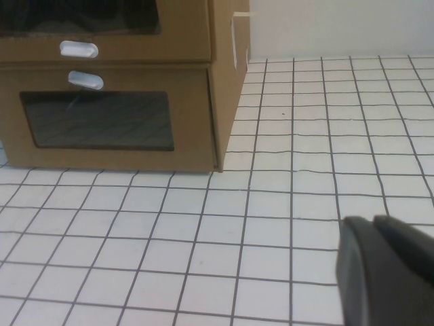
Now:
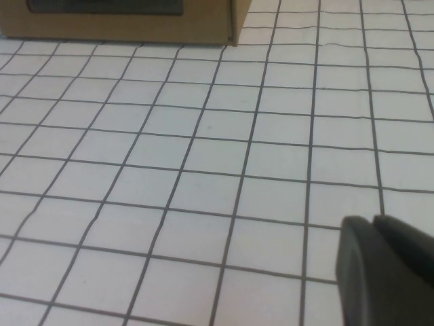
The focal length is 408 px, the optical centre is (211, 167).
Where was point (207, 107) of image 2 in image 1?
[198, 240]
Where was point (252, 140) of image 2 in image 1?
[239, 276]
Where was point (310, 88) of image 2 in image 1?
[288, 218]
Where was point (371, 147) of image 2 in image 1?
hidden
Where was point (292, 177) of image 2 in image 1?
[276, 317]
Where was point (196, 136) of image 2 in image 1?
[189, 272]
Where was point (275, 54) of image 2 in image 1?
[256, 182]
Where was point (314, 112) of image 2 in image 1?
[293, 244]
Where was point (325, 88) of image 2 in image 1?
[300, 218]
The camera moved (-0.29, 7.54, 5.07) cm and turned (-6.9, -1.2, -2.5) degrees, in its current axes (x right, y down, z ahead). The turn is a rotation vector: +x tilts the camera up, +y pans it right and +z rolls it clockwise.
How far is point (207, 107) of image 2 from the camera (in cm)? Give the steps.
In image 1: (198, 240)
Lens distortion: small
With the camera's turn undone = (198, 240) rotated by (6.9, 1.2, 2.5) degrees = (205, 190)
Disparity in y = 190 - 107 = 83 px
Pixels from centre = 190 - 167 = 23 px
Depth = (focal length × move down - pixels from centre × move ahead) / disparity = (408 × 7.54 - 23 × 5.07) / 83 = (3076.32 - 116.61) / 83 = 2959.71 / 83 = 35.7 cm
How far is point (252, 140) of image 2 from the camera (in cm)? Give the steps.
In image 1: (239, 276)
Lens distortion: small
With the camera's turn undone = (239, 276) rotated by (6.9, 1.2, 2.5) degrees = (243, 226)
Disparity in y = 226 - 140 = 86 px
Pixels from centre = 226 - 167 = 59 px
Depth = (focal length × move down - pixels from centre × move ahead) / disparity = (408 × 7.54 - 59 × 5.07) / 86 = (3076.32 - 299.13) / 86 = 2777.19 / 86 = 32.3 cm
